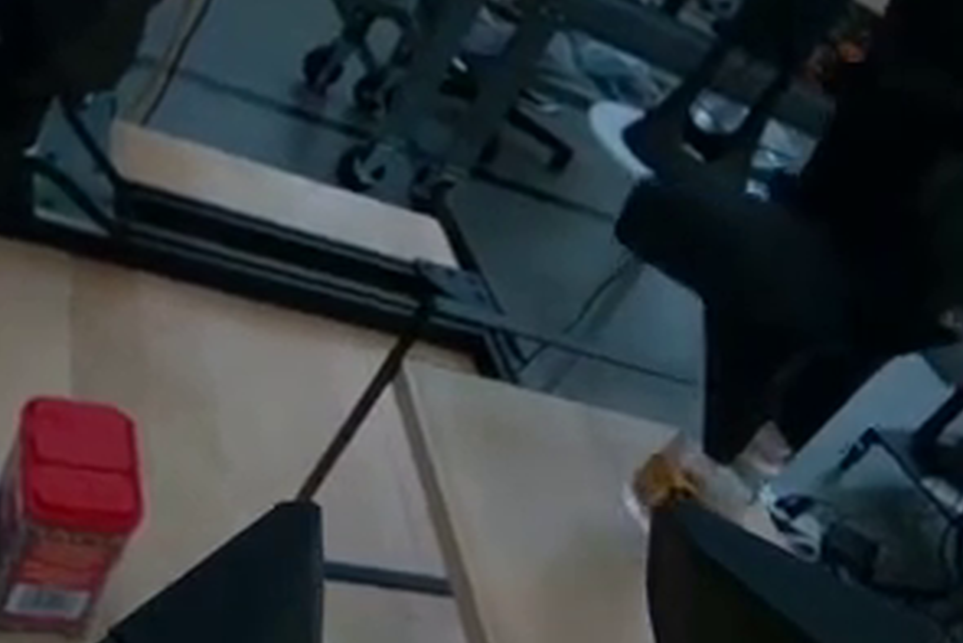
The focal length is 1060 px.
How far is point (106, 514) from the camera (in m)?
0.41
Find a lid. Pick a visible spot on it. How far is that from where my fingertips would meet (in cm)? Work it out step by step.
Where the fingertips would meet: at (492, 547), depth ≈ 10.9 cm
Lid: at (76, 432), depth ≈ 43.3 cm
Forward = object depth - fingertip depth = 43.3 - 10.9 = 32.4 cm
Right of the fingertips ≈ -13.8 cm
Down from the fingertips ≈ 0.8 cm
Total distance = √(forward² + right² + down²) = √(32.4² + (-13.8)² + 0.8²) = 35.2 cm
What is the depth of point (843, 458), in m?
2.79
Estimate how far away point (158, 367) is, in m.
0.62
